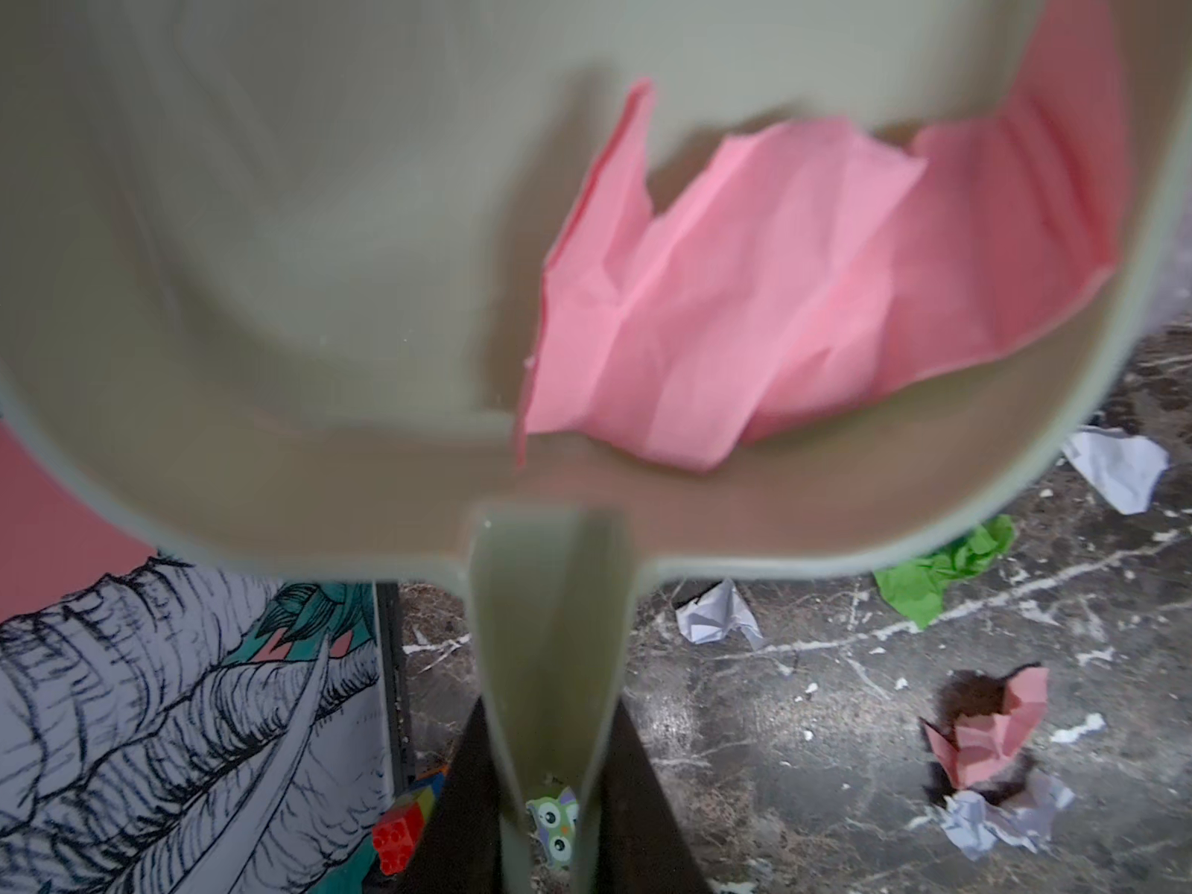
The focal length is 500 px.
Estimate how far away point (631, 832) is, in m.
0.064
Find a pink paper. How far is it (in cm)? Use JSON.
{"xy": [993, 737], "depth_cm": 30.0}
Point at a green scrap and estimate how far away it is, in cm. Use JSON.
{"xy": [914, 585], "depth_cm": 32.6}
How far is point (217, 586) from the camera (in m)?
0.351
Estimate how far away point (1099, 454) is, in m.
0.308
